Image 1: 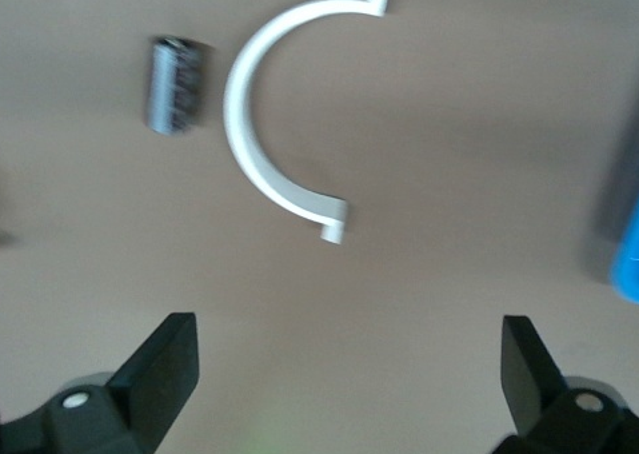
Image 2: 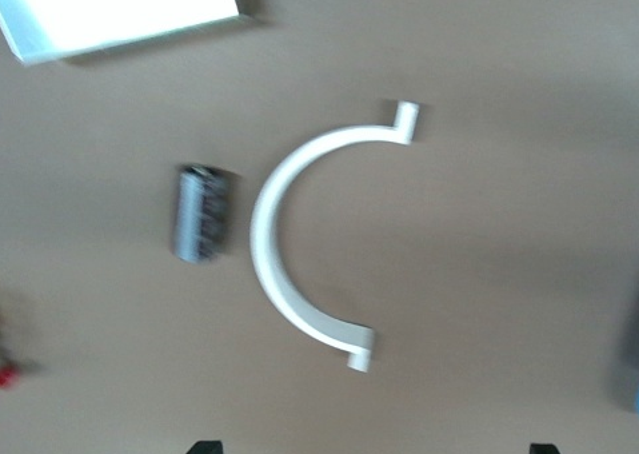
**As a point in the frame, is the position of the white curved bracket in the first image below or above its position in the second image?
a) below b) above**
b

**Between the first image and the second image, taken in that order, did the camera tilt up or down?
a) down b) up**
b

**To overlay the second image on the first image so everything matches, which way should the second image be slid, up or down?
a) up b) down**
a

